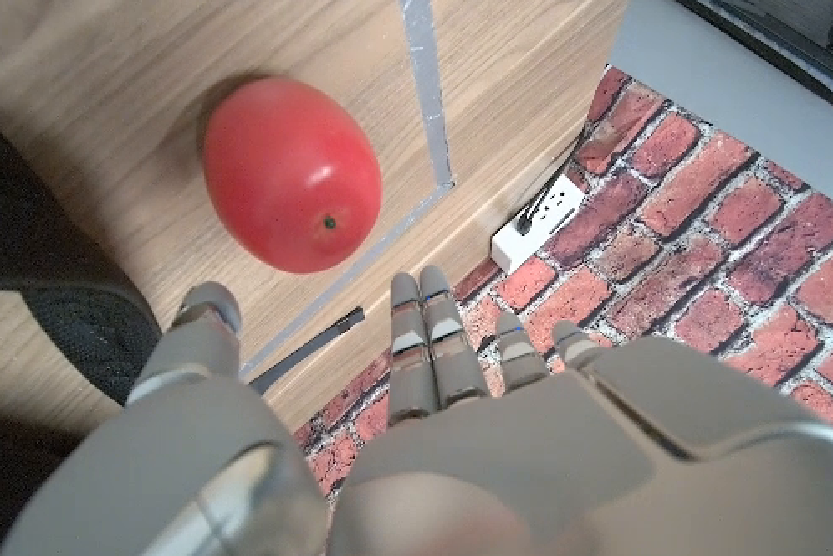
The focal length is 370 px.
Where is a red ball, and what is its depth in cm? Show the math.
Pixel: (293, 173)
Opposite edges: (230, 234), (349, 116)
Size in pixels = √((349 − 230)² + (234 − 116)²) = 168 px
Actual size ≈ 6.8 cm
Depth = focal length × actual size ÷ size in pixels = 370 × 6.8 ÷ 168 = 15.0 cm
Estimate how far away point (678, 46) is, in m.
1.314
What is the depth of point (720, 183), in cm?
53.0
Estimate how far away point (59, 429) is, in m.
0.245
